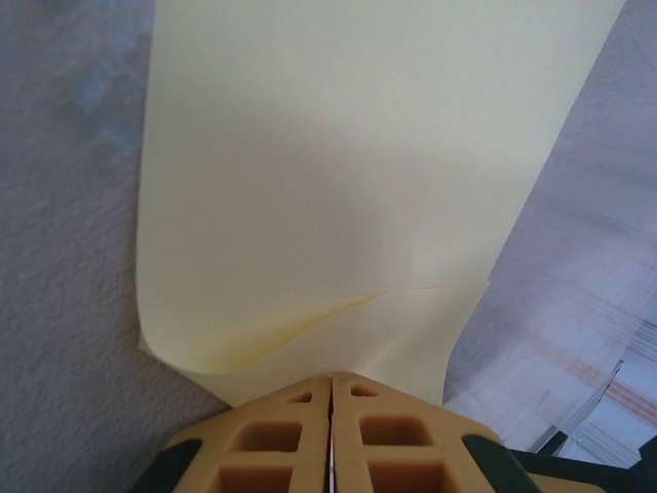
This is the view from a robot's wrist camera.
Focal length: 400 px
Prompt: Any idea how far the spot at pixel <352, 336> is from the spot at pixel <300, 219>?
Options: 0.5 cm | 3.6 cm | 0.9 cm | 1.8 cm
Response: 3.6 cm

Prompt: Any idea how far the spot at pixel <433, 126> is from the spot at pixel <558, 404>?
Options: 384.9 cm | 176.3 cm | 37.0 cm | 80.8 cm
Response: 37.0 cm

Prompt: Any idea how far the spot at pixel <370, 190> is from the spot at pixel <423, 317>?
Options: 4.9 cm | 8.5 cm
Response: 4.9 cm

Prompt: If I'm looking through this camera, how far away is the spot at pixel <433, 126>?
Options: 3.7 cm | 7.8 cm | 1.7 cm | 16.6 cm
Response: 7.8 cm

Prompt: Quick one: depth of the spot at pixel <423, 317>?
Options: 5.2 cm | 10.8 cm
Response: 10.8 cm

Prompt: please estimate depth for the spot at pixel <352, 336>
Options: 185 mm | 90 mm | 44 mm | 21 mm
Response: 90 mm

